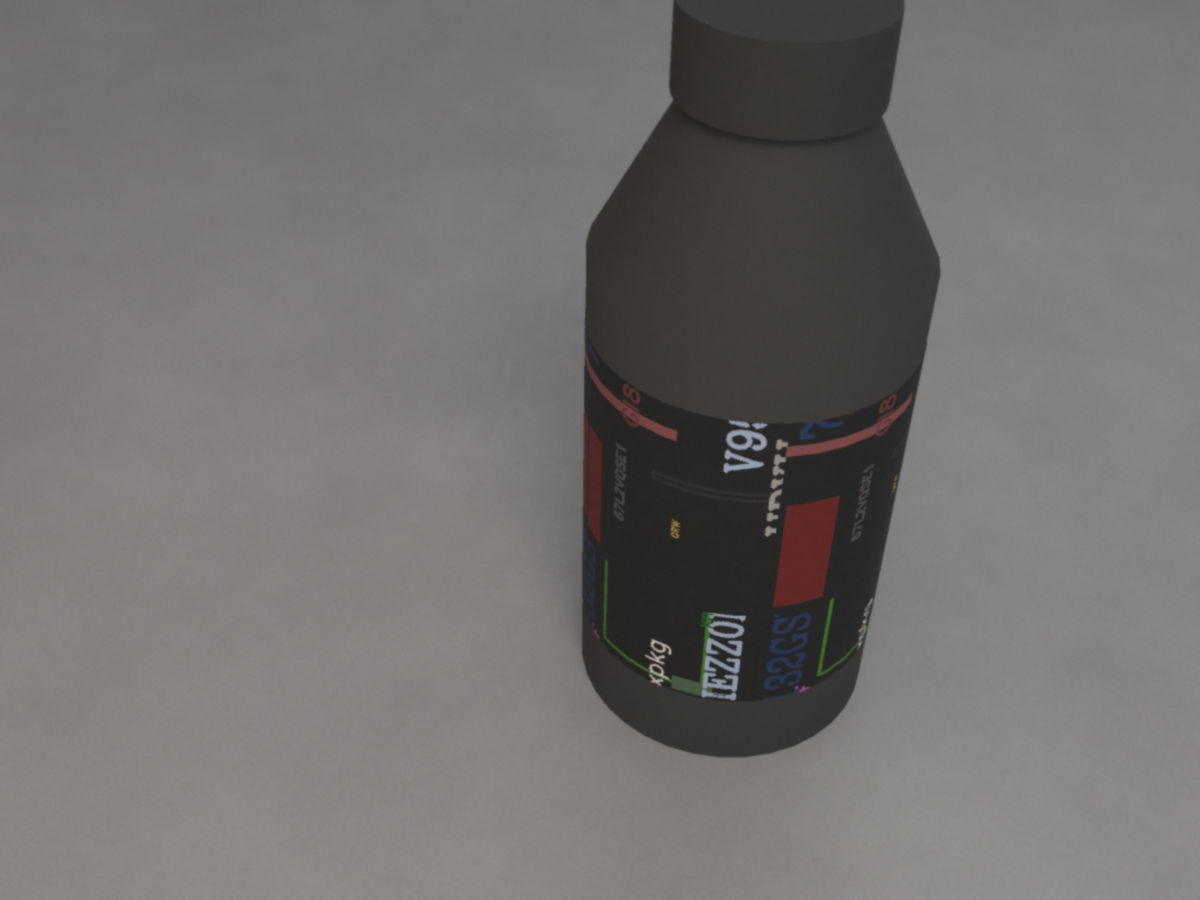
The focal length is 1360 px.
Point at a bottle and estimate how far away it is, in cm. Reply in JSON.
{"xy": [750, 377], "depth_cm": 18.4}
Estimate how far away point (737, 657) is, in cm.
22.0
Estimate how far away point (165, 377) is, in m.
0.319
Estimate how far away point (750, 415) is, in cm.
18.8
